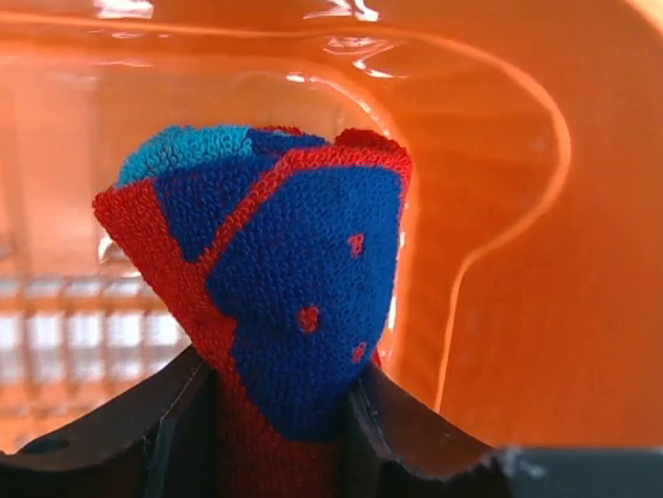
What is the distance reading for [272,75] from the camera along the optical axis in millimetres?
212

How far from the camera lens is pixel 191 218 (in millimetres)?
93

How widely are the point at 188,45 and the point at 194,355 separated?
127 millimetres

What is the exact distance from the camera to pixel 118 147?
20.6 cm

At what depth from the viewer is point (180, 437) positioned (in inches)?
2.97

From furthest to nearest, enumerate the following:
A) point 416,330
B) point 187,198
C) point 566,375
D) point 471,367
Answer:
point 416,330, point 471,367, point 566,375, point 187,198

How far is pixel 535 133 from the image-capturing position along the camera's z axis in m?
0.141

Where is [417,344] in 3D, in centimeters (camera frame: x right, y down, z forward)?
(3.6, 4.1, 23.7)

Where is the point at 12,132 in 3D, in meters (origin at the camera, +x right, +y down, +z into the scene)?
(-0.116, -0.042, 0.196)

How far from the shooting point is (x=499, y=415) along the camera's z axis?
0.179 metres

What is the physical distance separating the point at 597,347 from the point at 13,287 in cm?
20.3

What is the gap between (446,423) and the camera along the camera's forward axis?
0.083m

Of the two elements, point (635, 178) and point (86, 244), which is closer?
point (635, 178)

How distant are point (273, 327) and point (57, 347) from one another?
16.0 cm

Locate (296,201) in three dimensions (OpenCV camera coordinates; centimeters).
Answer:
(-0.6, -0.8, 9.3)

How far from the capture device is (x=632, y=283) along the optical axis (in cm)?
12.8

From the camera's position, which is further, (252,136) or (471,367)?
(471,367)

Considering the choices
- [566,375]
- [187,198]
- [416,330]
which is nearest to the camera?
[187,198]

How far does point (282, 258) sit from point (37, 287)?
0.160 metres

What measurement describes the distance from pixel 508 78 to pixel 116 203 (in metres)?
0.093

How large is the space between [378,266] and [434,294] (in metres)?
0.123

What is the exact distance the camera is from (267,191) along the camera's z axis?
0.092 m

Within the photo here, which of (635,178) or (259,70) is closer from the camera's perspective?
(635,178)
